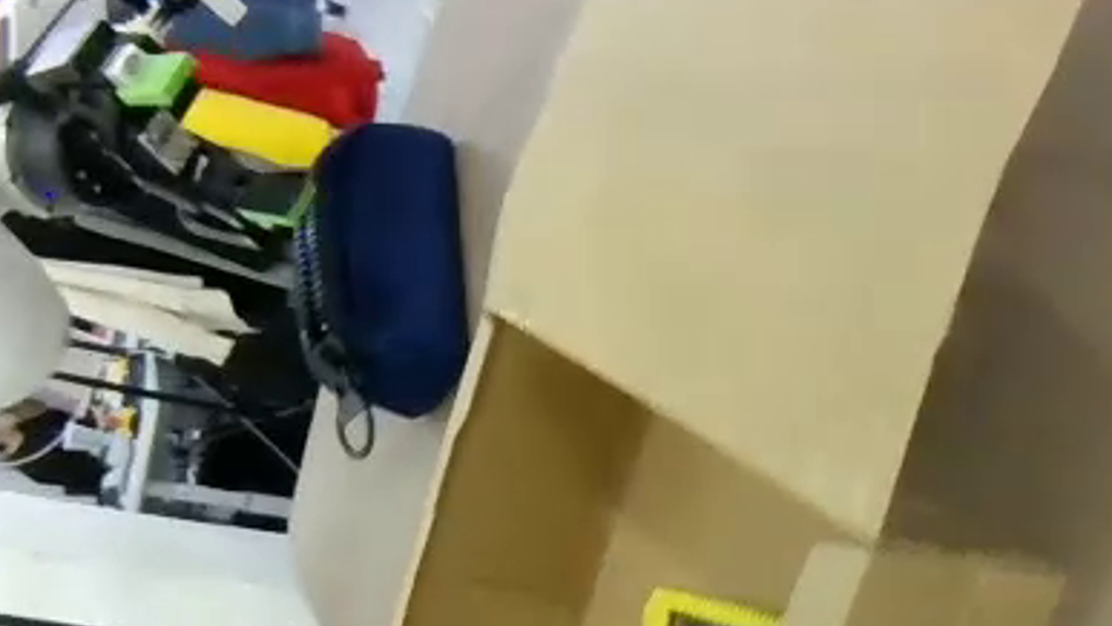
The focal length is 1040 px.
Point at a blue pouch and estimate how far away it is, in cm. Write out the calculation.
Pixel: (380, 265)
Edge pixels: (293, 296), (462, 284)
Apparent span = sqrt((462 - 293)^2 + (296 - 284)^2) = 169 px
Real span ≈ 10.8 cm
Distance = focal length * real span / apparent span = 1040 * 10.8 / 169 = 66.5 cm
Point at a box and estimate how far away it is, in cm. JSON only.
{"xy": [834, 4], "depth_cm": 27.7}
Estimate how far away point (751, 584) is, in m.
0.392
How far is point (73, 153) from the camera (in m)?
0.438
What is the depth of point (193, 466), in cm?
304.7
